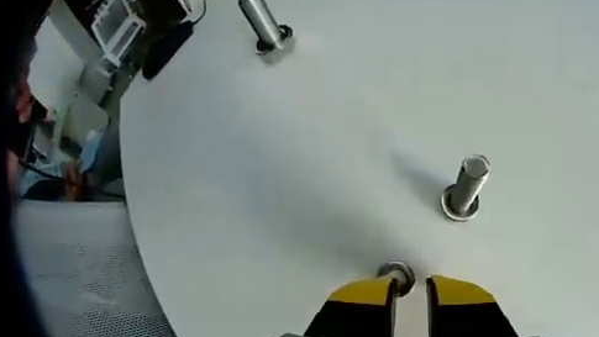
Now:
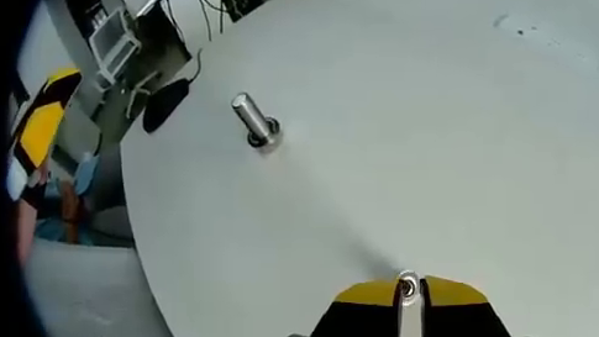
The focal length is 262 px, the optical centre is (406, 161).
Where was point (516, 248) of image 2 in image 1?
[580, 158]
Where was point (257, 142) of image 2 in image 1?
[266, 49]
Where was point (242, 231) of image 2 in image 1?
[240, 150]
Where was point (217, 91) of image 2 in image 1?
[224, 26]
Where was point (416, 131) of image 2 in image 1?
[451, 31]
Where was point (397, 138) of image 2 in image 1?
[429, 37]
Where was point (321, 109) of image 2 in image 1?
[340, 17]
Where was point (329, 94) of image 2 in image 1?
[348, 4]
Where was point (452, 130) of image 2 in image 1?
[491, 31]
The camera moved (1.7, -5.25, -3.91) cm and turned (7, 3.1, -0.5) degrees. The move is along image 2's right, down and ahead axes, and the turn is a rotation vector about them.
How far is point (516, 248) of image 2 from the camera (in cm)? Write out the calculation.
Same point in image 1: (580, 158)
Lens distortion: too large to triangulate
Depth by eye ~ 18.6 cm
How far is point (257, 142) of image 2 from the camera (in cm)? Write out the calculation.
Same point in image 1: (266, 49)
Lens distortion: too large to triangulate
Depth by eye ~ 22.0 cm
